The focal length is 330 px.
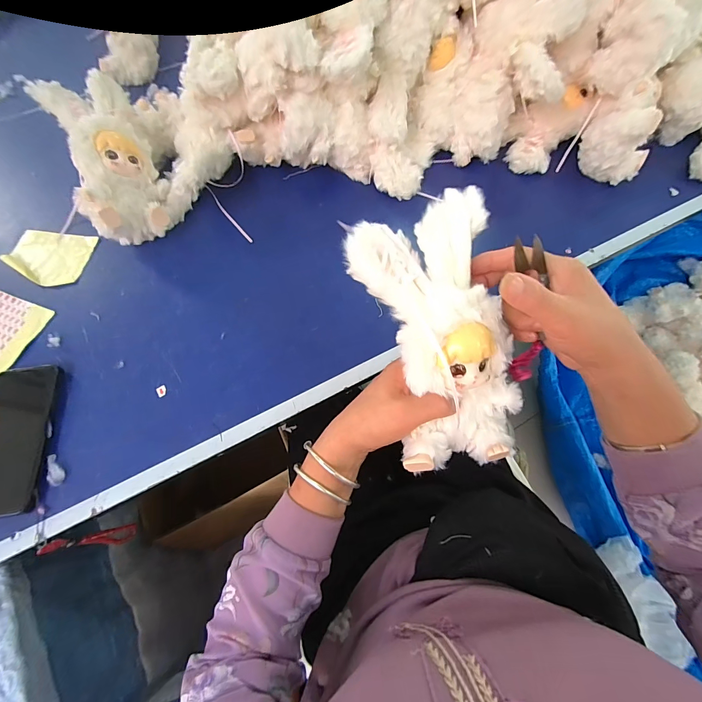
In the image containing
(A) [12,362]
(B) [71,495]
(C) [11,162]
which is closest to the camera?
(B) [71,495]

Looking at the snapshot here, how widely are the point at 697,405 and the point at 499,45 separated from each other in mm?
868

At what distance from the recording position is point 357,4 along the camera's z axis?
40.5 centimetres

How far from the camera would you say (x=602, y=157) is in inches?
17.80

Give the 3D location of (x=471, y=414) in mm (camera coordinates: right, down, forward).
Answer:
(105, 55, 290)

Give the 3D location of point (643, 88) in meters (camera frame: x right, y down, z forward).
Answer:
(0.359, -0.323, 0.408)

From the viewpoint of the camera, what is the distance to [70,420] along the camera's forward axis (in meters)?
0.384

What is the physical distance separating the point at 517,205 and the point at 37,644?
791mm

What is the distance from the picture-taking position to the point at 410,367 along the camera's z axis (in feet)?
0.914

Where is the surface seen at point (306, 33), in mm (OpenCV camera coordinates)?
(-52, -372, 388)

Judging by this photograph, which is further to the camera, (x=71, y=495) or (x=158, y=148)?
(x=158, y=148)

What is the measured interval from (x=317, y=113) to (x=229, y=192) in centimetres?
17.9

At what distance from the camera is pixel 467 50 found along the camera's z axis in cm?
47.4

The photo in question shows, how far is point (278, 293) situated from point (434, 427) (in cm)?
27.1

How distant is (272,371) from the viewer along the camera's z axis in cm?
40.5

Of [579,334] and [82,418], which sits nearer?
[579,334]

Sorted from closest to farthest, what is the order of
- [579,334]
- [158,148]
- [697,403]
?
[579,334], [158,148], [697,403]

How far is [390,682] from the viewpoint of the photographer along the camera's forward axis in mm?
217

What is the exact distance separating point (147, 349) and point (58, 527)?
206 mm

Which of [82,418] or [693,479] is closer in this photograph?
[693,479]

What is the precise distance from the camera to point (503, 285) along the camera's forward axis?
23.6 cm

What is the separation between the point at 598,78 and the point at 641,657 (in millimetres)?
608

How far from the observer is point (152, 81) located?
0.623 metres
